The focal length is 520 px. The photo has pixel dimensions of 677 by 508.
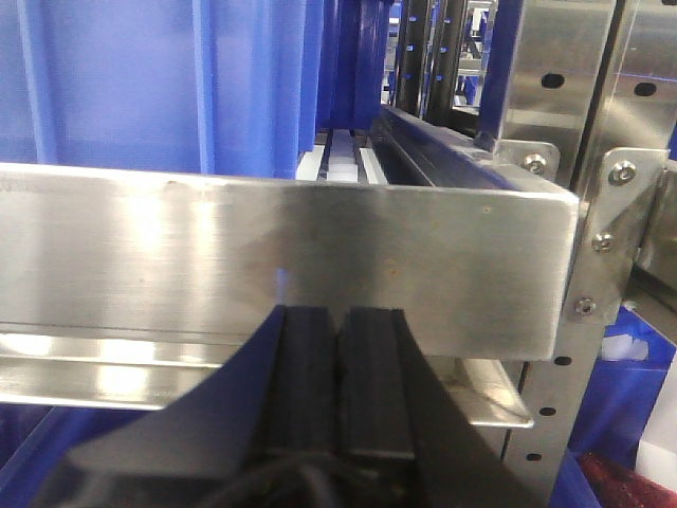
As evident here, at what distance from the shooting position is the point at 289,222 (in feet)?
0.664

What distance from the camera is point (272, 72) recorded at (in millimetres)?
236

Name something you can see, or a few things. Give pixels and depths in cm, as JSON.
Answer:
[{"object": "rail", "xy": [287, 249], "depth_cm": 20.2}]

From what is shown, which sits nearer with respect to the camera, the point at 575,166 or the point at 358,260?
the point at 358,260

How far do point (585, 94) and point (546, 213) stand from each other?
5.36 inches

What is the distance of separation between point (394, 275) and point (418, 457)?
0.436ft

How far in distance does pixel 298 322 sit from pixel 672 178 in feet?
0.887

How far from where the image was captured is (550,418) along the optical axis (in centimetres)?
39.5

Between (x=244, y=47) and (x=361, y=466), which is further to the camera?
(x=244, y=47)

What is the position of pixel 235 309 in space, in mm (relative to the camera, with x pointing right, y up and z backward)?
(-36, -31, -208)

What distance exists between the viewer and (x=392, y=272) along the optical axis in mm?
200

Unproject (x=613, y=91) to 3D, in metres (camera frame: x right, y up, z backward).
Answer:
(0.165, 0.080, -0.302)

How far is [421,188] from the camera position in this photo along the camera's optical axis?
7.77 inches

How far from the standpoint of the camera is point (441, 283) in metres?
0.201

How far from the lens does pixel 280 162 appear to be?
26.7 centimetres

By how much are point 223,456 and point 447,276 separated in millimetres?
152

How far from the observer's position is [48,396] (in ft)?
0.752

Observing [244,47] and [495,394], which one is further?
[495,394]
